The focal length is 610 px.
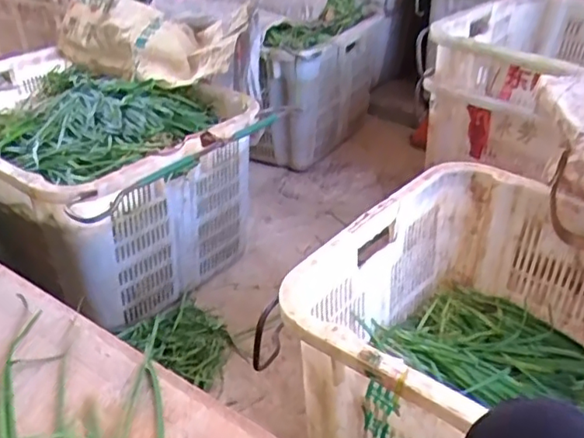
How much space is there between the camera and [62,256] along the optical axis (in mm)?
993

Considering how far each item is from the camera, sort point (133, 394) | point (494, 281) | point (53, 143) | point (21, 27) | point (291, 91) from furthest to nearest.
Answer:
point (21, 27), point (291, 91), point (53, 143), point (494, 281), point (133, 394)

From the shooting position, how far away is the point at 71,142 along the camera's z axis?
44.34 inches

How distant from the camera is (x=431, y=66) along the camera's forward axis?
1.264 meters

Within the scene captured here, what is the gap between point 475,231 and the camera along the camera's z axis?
98.5 cm

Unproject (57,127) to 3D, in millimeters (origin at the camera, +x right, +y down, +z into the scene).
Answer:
(-458, -178, 1178)

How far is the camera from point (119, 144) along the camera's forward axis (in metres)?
1.073

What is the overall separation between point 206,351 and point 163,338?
80 mm

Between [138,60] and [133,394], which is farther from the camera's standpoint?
[138,60]

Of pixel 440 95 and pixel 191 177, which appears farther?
pixel 440 95

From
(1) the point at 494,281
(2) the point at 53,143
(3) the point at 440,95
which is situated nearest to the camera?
(1) the point at 494,281

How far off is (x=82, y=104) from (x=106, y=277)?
39.8 centimetres

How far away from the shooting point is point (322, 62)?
1.417 meters

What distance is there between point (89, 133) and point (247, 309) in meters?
0.443

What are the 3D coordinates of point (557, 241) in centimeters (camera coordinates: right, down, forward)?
(38.3, 3.2, 88.4)

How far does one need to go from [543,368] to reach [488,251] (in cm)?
20.1

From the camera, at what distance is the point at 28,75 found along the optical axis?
1.381 m

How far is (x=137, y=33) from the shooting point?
1306mm

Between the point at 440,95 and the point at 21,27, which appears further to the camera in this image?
the point at 21,27

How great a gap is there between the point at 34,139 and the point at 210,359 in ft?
1.778

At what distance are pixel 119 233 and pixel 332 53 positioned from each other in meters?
0.714

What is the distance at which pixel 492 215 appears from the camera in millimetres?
969

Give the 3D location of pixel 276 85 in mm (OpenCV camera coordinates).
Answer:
(-37, -323, 1467)
